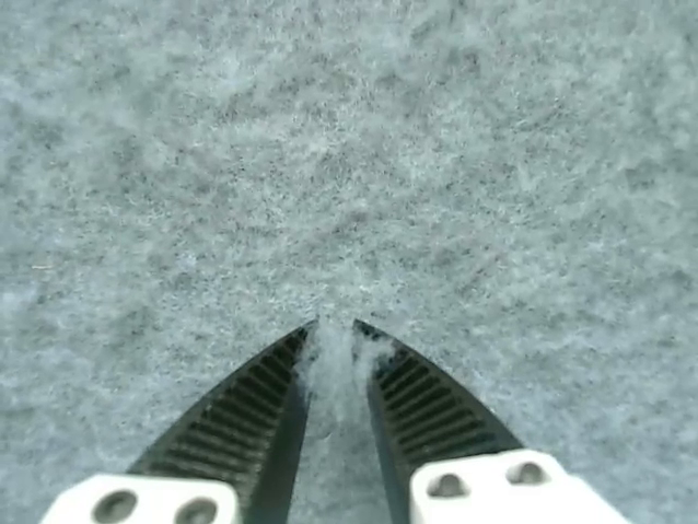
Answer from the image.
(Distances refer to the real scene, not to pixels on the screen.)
straight-line distance the spot at pixel (x=554, y=360) to the spot at pixel (x=165, y=354) = 0.107 m
the spot at pixel (x=201, y=340) depth estimate = 0.139 m
the spot at pixel (x=456, y=202) distance from viewpoint = 0.142 m
